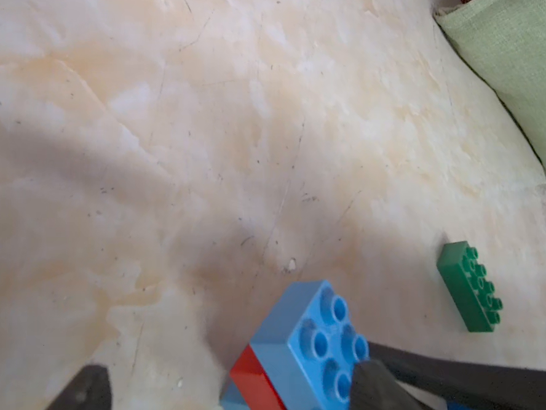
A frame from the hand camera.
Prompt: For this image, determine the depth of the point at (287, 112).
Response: 0.267 metres

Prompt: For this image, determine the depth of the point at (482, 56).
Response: 0.546 metres

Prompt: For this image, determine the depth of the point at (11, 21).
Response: 0.147 metres

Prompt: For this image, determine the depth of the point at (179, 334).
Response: 0.181 metres

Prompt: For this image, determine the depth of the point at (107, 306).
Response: 0.159 metres

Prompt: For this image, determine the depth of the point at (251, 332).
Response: 0.211 metres

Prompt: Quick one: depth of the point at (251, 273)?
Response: 0.217 metres

